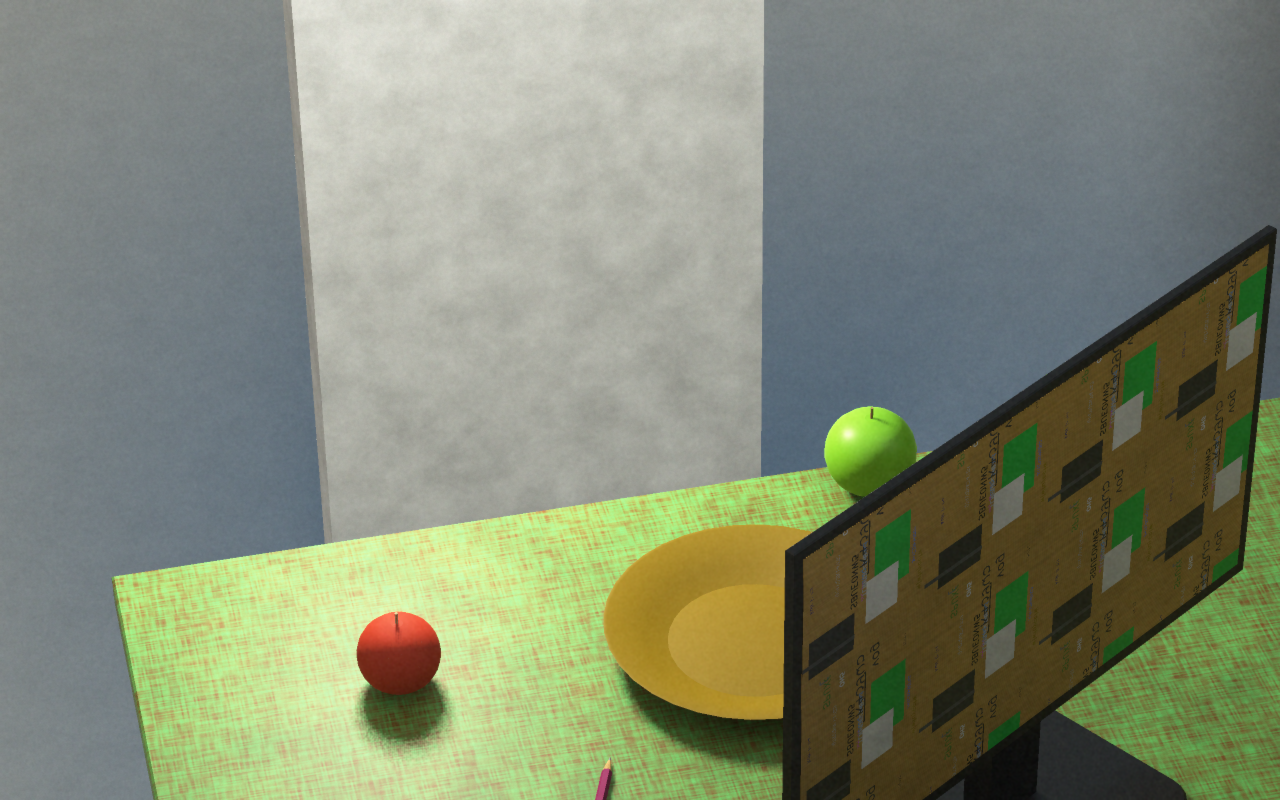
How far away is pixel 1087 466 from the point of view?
9.182ft

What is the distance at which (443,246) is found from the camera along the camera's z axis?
4205mm

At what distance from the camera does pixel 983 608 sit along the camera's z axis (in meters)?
2.776

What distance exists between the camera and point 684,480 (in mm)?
4468

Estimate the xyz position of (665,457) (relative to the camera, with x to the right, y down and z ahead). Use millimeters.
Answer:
(28, 64, 4442)

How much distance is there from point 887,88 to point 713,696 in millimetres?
2547

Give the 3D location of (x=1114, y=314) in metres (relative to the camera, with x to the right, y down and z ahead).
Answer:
(0.605, -0.109, 5.075)

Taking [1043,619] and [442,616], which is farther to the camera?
[442,616]

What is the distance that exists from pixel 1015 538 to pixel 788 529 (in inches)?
18.01

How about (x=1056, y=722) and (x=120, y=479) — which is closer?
(x=1056, y=722)

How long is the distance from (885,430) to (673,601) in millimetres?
232

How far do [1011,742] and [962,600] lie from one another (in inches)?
7.27

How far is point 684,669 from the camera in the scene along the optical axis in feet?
10.163

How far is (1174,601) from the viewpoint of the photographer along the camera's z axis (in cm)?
298.3

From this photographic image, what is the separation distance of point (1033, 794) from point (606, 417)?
58.41 inches

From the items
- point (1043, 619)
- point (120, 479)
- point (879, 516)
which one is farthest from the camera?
point (120, 479)

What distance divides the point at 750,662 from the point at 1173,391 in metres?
0.446

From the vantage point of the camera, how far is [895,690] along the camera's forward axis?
2734 millimetres

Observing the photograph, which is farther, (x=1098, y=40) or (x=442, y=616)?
(x=1098, y=40)

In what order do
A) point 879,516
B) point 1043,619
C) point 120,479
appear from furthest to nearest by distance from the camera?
point 120,479, point 1043,619, point 879,516

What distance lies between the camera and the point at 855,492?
3.254 m

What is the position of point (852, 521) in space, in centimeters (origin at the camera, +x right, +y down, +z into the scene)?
(13.9, 7.9, 260.1)

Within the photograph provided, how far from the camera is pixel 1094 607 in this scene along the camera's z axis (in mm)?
2895
